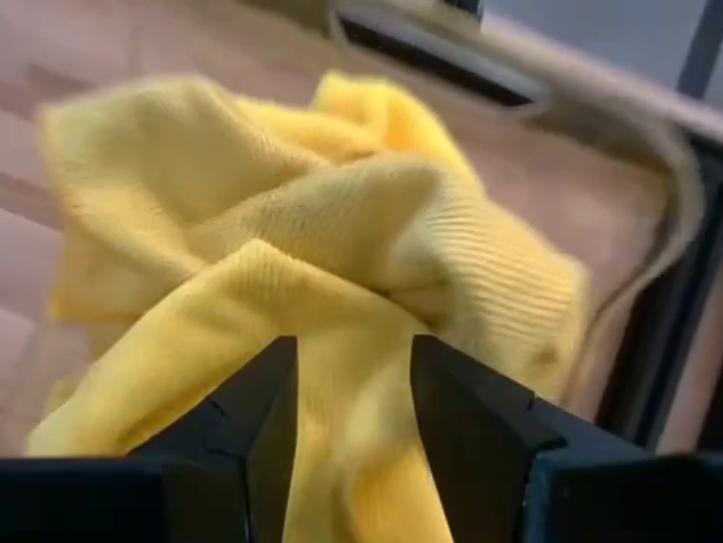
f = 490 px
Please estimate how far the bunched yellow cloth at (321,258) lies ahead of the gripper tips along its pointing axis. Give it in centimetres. 4.6
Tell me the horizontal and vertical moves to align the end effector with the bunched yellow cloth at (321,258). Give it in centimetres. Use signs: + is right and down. [-0.9, -0.7]
